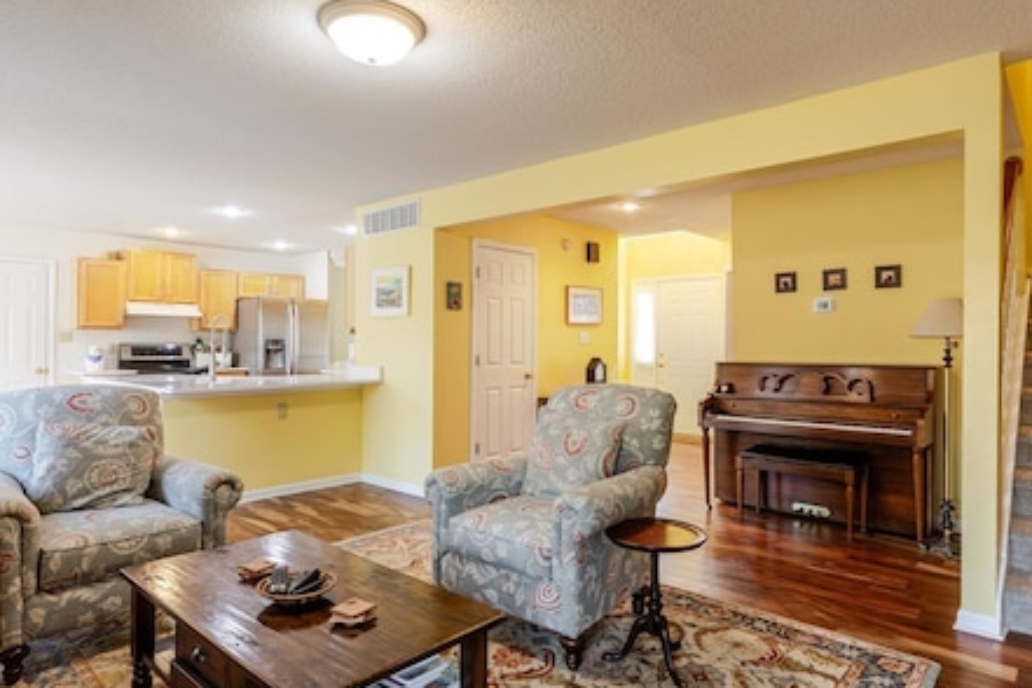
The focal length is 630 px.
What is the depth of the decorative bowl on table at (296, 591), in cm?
176.9
